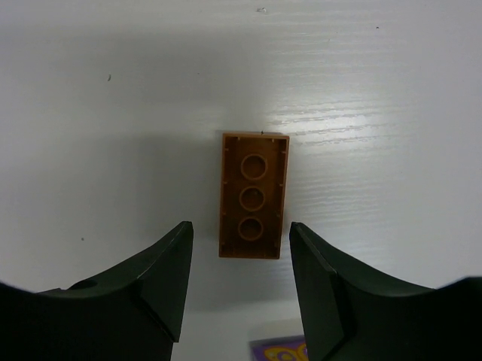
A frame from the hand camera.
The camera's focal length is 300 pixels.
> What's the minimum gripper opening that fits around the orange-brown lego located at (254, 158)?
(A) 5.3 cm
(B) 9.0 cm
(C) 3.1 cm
(C) 3.1 cm
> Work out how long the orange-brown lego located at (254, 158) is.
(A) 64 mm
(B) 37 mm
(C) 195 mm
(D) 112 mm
(A) 64 mm
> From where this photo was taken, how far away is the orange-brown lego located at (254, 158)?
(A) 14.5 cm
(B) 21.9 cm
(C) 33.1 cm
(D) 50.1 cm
(A) 14.5 cm
